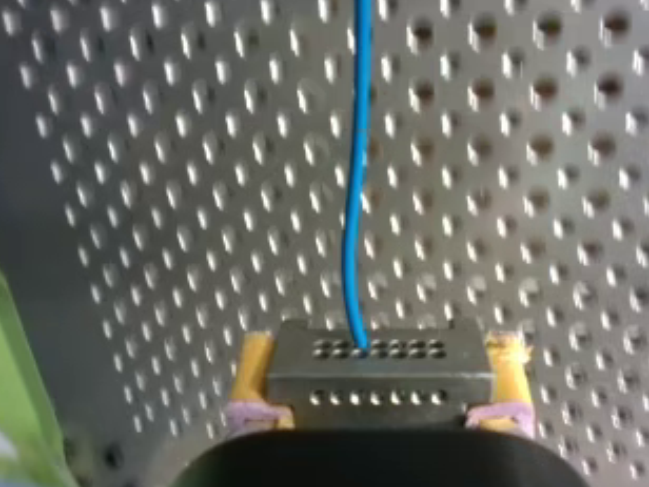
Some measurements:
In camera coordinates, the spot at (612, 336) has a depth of 241 mm.
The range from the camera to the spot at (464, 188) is 229 mm.
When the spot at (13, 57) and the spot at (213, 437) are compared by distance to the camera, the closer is the spot at (13, 57).
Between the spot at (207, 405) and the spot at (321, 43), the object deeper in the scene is the spot at (207, 405).
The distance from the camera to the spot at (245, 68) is 229 mm.
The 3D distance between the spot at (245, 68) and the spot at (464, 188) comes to 89 mm.
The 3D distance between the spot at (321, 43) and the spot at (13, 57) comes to 119 mm.
